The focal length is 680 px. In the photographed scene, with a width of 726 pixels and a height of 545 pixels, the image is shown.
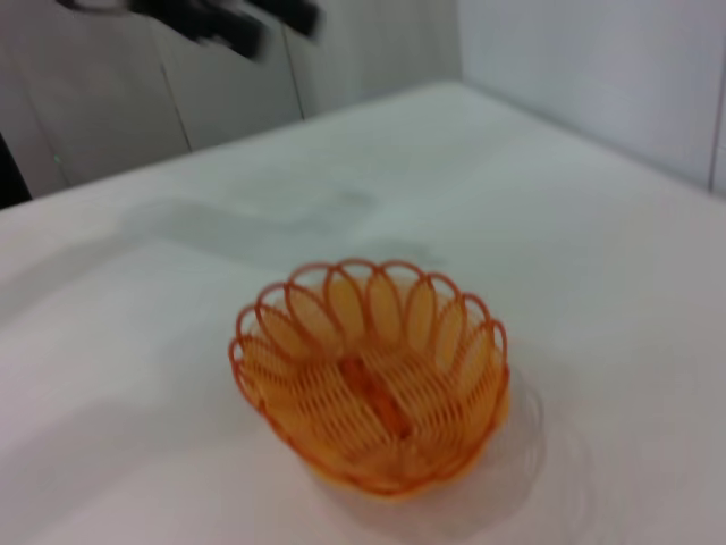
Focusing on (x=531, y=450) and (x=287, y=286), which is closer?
(x=531, y=450)

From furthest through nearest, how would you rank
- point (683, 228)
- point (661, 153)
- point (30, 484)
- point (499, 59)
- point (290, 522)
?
point (499, 59)
point (661, 153)
point (683, 228)
point (30, 484)
point (290, 522)

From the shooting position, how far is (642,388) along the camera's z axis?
40.1 centimetres

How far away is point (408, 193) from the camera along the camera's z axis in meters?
0.651

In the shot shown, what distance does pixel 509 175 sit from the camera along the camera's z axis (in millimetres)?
656

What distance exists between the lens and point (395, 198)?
64.8 centimetres

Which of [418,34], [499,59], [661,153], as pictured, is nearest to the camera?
[661,153]

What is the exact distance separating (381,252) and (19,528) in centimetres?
31.7

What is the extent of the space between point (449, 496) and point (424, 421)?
40 millimetres

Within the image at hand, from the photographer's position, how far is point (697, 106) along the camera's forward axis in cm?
56.6

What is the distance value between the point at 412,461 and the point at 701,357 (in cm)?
19.5

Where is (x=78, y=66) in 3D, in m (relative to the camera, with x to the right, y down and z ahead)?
(-0.649, -0.462, 1.543)

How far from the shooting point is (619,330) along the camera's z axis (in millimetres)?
446

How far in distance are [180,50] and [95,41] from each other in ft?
0.598

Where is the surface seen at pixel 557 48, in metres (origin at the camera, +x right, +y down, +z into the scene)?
(0.189, -0.228, 0.699)

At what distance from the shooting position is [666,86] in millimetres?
587

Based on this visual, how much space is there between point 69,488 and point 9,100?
4.581 ft

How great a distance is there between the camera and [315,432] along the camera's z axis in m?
0.376

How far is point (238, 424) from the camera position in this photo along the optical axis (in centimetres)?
42.1

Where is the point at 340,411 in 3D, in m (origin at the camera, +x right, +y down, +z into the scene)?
(-0.017, 0.078, 0.388)

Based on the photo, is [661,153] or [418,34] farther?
[418,34]

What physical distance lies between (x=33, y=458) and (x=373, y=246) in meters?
0.292
